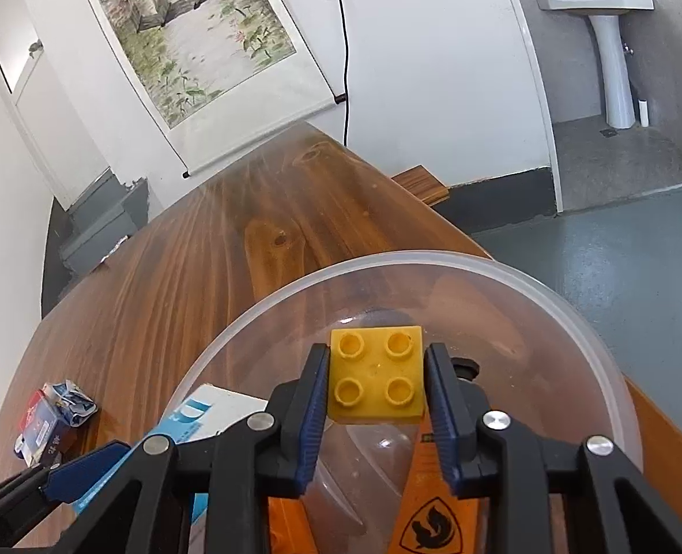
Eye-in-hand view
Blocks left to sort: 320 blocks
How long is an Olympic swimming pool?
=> An Olympic swimming pool is 50 metres long.
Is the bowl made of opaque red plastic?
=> No, it's clear plastic
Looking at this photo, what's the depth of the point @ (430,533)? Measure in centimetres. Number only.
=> 9.7
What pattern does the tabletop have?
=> Wood grain with knots
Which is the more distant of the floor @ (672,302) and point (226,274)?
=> floor @ (672,302)
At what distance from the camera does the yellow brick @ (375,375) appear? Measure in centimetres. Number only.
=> 10.7
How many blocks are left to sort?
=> 320 blocks
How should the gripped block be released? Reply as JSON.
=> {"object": "toy block", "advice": "lower it gently before opening the jaws"}
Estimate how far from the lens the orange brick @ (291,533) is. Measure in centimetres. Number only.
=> 11.8
